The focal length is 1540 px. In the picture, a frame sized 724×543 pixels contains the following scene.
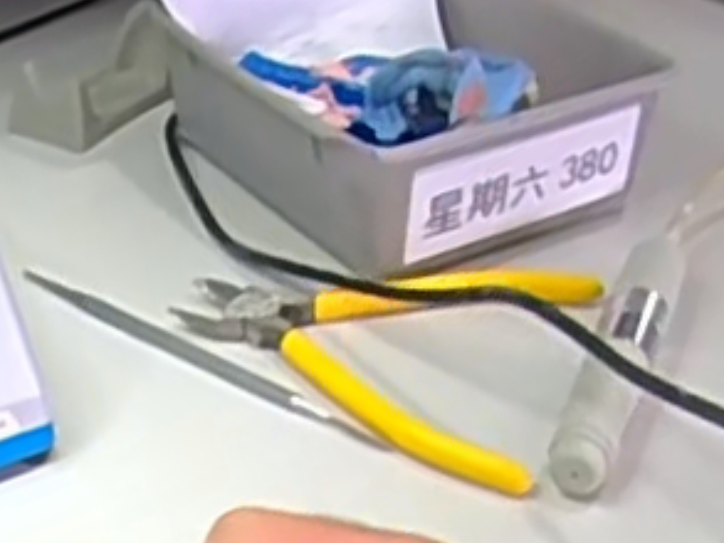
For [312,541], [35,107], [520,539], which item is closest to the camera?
[312,541]

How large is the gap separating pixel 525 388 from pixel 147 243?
0.557 ft

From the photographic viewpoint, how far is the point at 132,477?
47.9 cm

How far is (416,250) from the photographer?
581 millimetres

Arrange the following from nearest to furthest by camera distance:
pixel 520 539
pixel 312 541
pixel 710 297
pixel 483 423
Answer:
1. pixel 312 541
2. pixel 520 539
3. pixel 483 423
4. pixel 710 297

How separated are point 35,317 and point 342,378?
4.57 inches

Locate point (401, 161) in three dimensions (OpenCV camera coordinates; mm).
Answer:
(14, -39, 551)

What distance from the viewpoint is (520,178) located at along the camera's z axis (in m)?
0.597

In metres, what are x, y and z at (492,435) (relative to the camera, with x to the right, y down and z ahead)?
(0.043, 0.054, 0.504)

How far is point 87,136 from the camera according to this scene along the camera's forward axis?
27.19 inches

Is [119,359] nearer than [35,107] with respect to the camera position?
Yes

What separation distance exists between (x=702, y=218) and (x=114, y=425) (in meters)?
0.249

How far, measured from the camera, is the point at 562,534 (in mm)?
461

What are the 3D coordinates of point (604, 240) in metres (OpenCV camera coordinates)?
(0.094, -0.012, 0.599)

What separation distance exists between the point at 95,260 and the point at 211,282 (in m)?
0.053

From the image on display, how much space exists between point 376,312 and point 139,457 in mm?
105

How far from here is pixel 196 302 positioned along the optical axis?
561 millimetres

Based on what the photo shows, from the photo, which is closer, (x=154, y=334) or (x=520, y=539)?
(x=520, y=539)

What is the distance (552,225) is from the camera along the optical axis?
2.034ft

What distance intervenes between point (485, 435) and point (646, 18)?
483 millimetres

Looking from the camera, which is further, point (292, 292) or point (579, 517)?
point (292, 292)

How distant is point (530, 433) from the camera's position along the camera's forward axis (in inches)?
19.70

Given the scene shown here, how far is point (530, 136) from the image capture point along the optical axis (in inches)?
23.17
